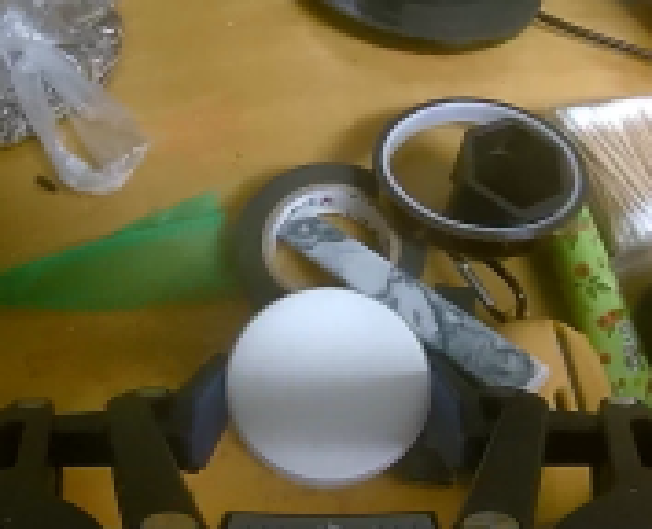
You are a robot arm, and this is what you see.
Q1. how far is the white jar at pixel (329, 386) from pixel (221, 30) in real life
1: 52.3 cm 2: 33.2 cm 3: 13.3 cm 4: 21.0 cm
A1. 4

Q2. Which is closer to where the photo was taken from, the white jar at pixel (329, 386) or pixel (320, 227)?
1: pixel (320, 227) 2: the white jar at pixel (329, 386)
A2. 2

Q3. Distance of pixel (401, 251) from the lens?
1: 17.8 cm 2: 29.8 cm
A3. 1

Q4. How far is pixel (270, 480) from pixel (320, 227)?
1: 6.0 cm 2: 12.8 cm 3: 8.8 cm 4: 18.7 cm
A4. 3

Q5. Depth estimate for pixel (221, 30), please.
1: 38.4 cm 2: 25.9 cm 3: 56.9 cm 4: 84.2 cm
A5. 2

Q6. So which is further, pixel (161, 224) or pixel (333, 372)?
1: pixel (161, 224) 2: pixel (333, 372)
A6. 1

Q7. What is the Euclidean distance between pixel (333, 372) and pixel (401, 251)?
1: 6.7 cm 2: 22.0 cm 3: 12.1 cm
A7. 1

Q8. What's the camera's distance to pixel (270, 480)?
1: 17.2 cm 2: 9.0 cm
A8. 1

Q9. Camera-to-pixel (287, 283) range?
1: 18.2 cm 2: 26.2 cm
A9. 1

